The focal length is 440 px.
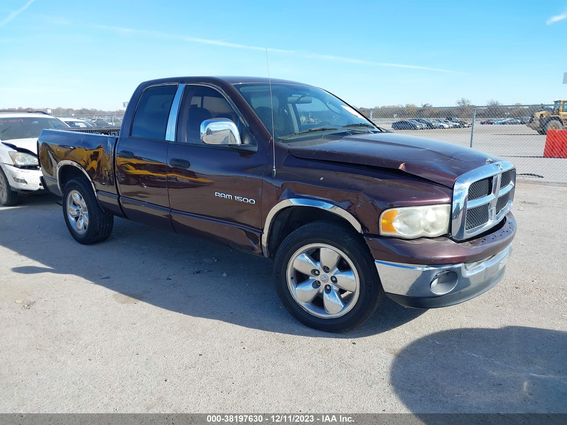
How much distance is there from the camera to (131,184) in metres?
4.70

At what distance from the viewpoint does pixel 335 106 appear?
15.1ft

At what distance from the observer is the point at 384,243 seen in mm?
2945

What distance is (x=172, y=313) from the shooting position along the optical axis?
3756 millimetres

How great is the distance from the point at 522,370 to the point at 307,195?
72.5 inches

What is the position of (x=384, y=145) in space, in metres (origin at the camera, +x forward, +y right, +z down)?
(3.43, 0.78, -0.52)

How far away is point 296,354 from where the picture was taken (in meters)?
3.12

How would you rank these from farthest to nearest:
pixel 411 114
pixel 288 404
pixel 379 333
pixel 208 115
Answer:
1. pixel 411 114
2. pixel 208 115
3. pixel 379 333
4. pixel 288 404

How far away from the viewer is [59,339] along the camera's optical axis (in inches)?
132

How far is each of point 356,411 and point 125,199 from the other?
341cm

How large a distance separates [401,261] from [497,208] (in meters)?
1.12

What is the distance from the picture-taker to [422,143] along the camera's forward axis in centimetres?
367

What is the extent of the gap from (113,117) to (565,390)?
2041 cm

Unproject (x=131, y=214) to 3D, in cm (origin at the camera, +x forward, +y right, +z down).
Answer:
(489, -168, 3)

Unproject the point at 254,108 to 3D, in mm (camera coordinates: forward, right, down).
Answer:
(3809, -248, -893)

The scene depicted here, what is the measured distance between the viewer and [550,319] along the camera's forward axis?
3.54 m

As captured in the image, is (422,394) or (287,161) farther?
(287,161)

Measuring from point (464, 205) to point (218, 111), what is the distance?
2.26m

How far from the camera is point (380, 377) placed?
2.85 m

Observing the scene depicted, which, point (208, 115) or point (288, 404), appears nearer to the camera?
point (288, 404)

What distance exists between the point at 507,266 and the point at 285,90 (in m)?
2.97

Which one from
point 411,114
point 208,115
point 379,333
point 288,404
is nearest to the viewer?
point 288,404

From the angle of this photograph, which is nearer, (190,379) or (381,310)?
(190,379)
